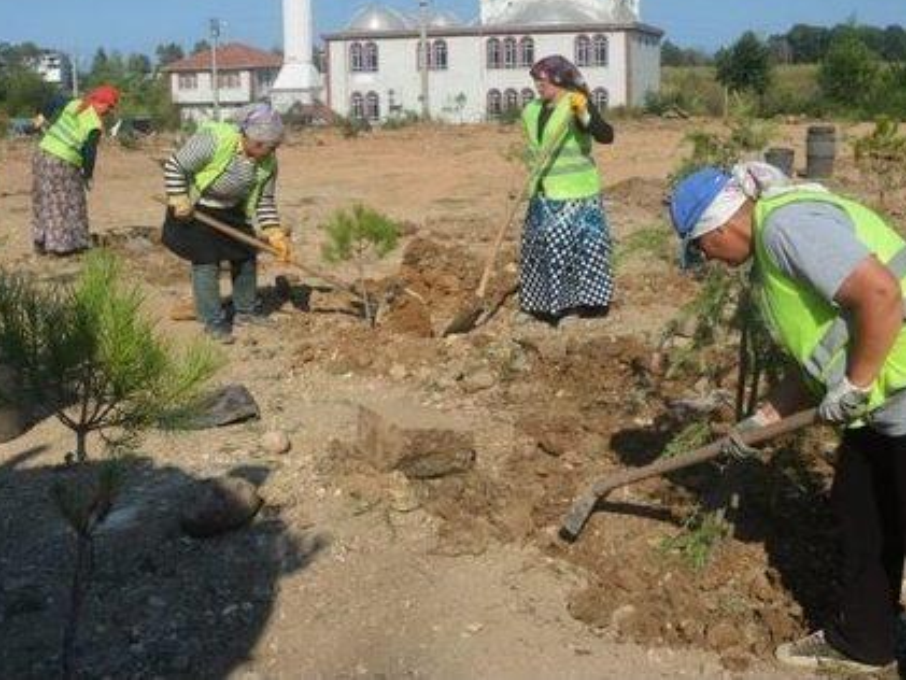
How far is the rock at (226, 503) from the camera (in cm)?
415.2
